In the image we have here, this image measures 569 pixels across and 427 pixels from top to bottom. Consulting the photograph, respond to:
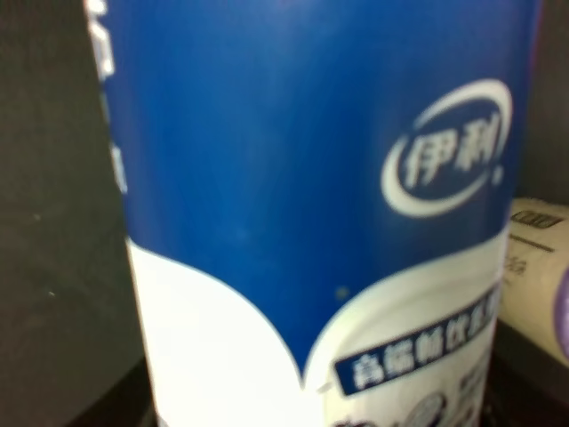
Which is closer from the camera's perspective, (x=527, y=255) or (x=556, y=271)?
(x=556, y=271)

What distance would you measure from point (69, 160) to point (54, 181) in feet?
0.046

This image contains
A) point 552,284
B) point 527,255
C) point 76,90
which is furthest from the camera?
point 76,90

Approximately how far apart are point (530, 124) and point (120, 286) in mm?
254

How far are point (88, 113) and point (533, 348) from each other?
0.957 ft

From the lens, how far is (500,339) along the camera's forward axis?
1.065 feet

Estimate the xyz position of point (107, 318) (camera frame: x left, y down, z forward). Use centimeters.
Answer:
(10.0, 6.1, 30.9)

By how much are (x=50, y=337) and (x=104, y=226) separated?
70 millimetres

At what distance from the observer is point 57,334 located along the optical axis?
1.009 ft

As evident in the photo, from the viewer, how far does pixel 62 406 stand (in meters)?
0.311

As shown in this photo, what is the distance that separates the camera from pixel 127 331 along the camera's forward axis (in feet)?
1.017

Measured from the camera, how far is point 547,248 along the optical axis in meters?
0.225

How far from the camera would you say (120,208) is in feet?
1.000

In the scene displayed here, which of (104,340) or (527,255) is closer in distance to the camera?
(527,255)

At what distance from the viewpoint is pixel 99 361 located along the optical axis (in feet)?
1.018

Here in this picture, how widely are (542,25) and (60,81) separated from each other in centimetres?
27.4

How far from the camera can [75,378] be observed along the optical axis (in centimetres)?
31.0

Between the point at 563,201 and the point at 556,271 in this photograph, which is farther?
the point at 563,201

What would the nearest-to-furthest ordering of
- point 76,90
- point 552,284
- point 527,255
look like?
point 552,284, point 527,255, point 76,90

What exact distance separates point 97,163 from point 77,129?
21mm

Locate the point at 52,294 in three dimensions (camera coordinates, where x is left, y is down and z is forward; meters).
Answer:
(0.129, 0.047, 0.306)

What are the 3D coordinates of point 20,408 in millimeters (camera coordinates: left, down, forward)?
(149, 112, 309)

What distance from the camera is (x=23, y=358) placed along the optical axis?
0.307m
